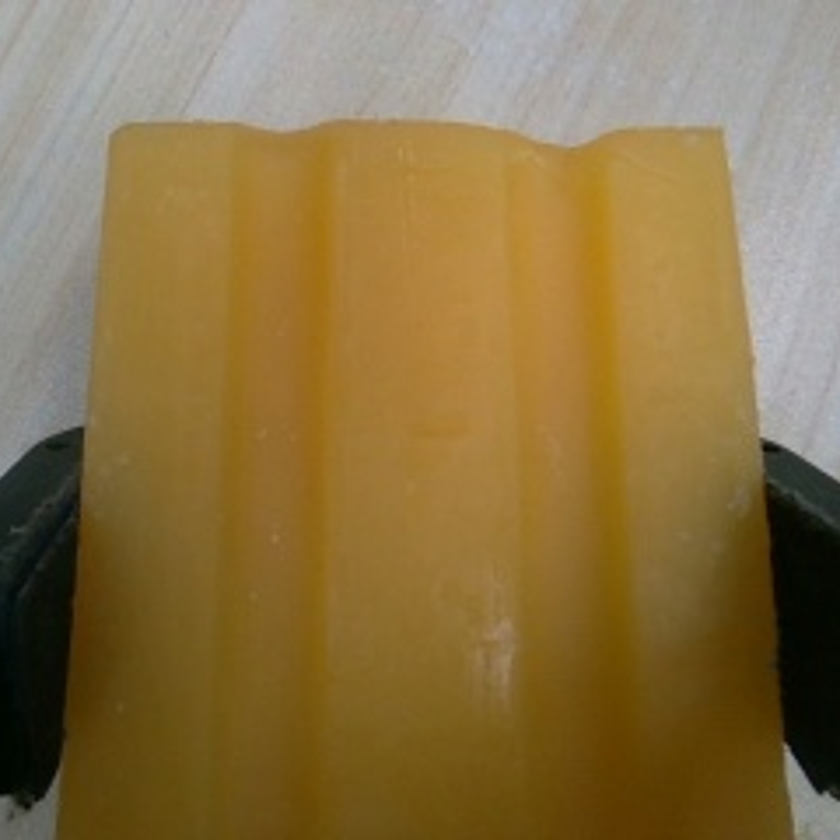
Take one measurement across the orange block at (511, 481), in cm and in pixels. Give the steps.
Physical span: about 6.5 cm
Endpoints: (85, 481), (761, 481)
Apparent span = 761 - 85 = 676 px
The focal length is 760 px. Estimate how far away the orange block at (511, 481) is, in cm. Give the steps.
Distance = focal length * physical span / apparent span = 760 * 6.5 / 676 = 7.3 cm
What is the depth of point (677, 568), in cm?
7.1
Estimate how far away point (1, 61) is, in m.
0.12
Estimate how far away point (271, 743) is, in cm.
6.8
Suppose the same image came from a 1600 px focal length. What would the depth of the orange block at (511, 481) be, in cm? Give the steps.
Distance = focal length * physical span / apparent span = 1600 * 6.5 / 676 = 15.4 cm
